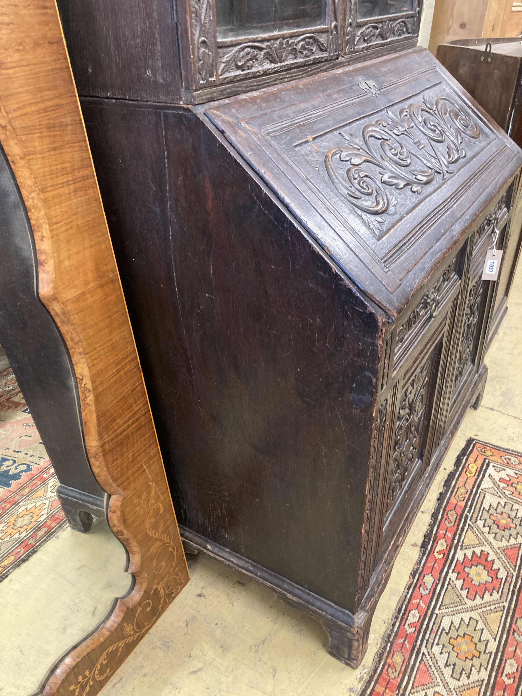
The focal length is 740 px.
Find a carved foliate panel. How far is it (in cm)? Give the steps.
Pixel: (369, 161)
Edge pixels: (210, 106), (480, 212)
Apparent span = sqrt((480 - 210)^2 + (212 - 106)^2) = 290 px
Actual span ≈ 58.0 cm
Distance = focal length * actual span / apparent span = 740 * 58.0 / 290 = 148.0 cm
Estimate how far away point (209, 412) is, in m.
1.642
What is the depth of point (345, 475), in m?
1.505
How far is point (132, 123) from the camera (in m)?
1.377
